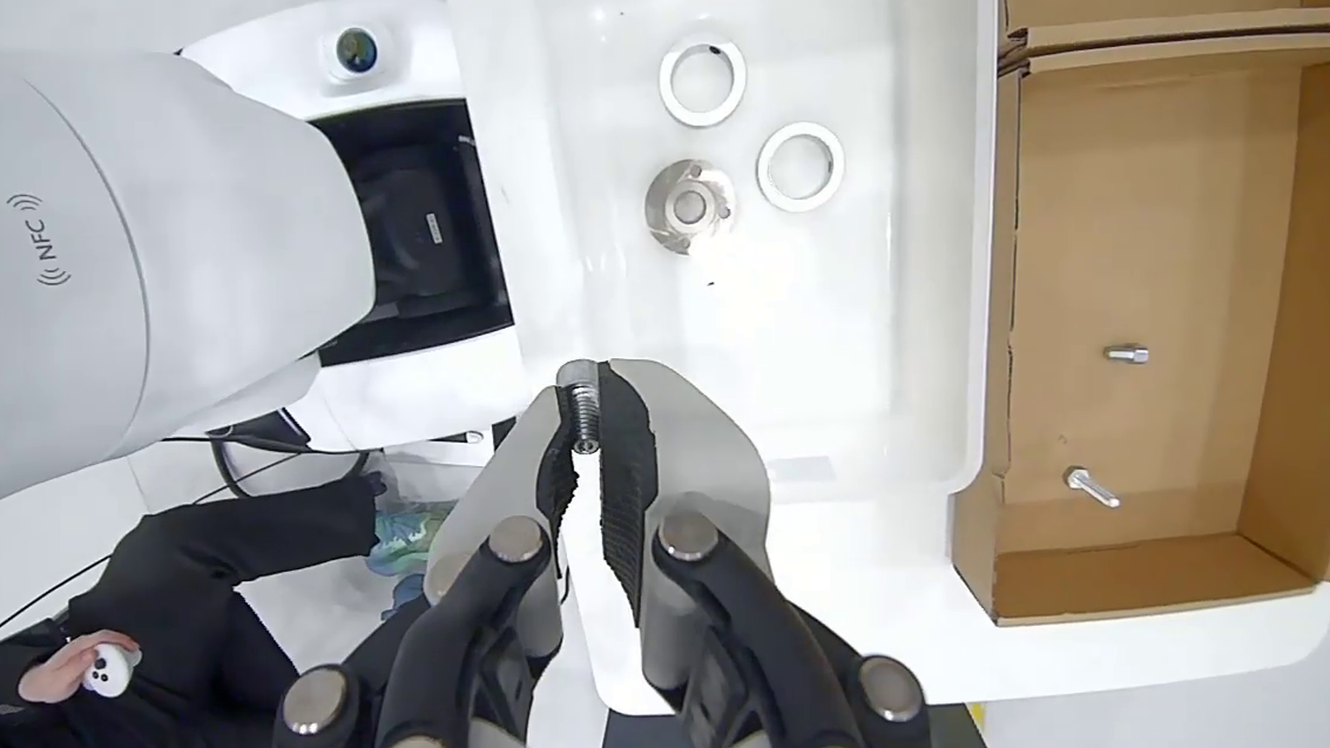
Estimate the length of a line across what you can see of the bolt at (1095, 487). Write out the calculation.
Physical span ≈ 3.6 cm
Edge pixels: (1066, 472), (1121, 501)
Span in pixels = sqrt((1121 - 1066)^2 + (501 - 472)^2) = 62 px
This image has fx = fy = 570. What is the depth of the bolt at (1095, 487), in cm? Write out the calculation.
Depth = focal length * physical span / span in pixels = 570 * 3.6 / 62 = 33.1 cm
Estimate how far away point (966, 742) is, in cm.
104.0
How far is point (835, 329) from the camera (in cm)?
36.2
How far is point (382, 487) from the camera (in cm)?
121.8
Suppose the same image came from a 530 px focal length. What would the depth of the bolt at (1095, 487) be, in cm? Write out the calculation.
Depth = focal length * physical span / span in pixels = 530 * 3.6 / 62 = 30.8 cm
